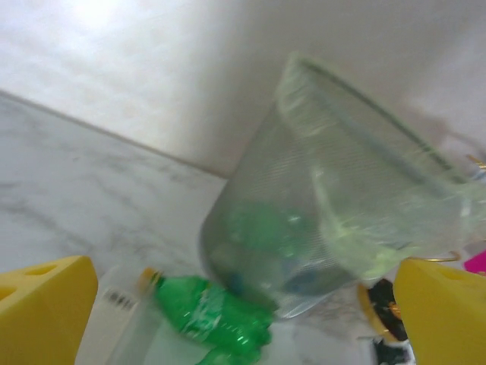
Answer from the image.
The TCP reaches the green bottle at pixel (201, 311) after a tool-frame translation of 46 millimeters left, 198 millimeters down and 133 millimeters forward.
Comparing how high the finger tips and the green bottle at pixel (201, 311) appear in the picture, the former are higher.
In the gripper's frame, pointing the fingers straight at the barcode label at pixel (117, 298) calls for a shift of 117 millimeters left and 154 millimeters down.
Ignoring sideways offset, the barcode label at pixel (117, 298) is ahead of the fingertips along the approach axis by 112 millimeters.
